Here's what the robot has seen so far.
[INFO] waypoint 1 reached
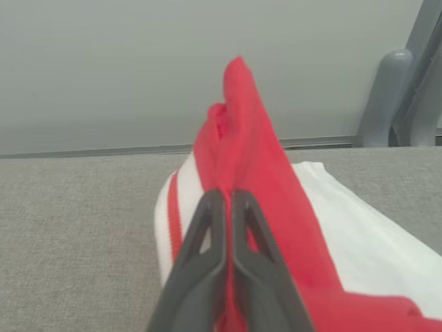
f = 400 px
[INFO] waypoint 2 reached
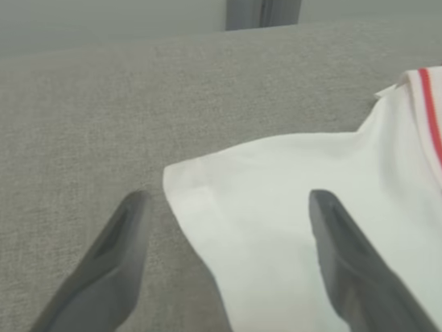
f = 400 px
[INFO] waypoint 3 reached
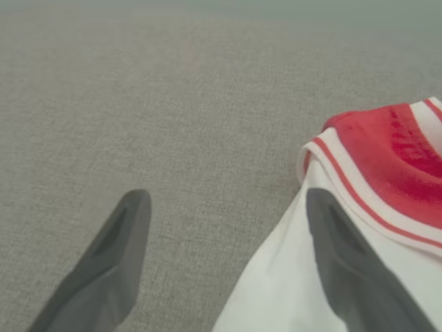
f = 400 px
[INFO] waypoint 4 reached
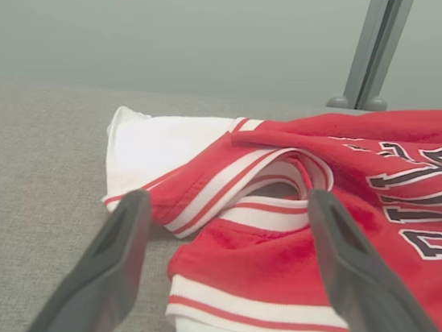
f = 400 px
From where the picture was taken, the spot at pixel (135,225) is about ninety millimetres away.
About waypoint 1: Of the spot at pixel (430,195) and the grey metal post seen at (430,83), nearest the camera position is the spot at pixel (430,195).
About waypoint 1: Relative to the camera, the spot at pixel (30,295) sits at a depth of one hundred ninety-eight millimetres.
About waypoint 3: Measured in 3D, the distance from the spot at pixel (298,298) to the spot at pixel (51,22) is three hundred forty-six millimetres.
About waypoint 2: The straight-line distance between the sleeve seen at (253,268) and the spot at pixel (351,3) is five hundred seventy-two millimetres.
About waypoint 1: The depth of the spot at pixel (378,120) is five hundred sixty-six millimetres.
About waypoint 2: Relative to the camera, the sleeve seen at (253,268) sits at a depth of one hundred forty-two millimetres.
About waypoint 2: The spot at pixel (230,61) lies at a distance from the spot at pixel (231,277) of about one hundred forty-six millimetres.
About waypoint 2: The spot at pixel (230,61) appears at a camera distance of two hundred forty-five millimetres.
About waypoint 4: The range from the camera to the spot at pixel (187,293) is one hundred eighty millimetres.
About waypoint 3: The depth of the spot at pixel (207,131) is two hundred thirty-four millimetres.
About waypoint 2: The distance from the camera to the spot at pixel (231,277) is one hundred forty-two millimetres.
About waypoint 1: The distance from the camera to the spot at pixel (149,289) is one hundred ninety-six millimetres.
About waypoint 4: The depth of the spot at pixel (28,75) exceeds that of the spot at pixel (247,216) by four hundred seventy-three millimetres.
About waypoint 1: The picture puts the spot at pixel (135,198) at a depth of two hundred thirty-six millimetres.
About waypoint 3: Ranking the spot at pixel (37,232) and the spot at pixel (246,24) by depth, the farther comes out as the spot at pixel (246,24).
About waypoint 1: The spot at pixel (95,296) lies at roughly one hundred ninety-five millimetres from the camera.
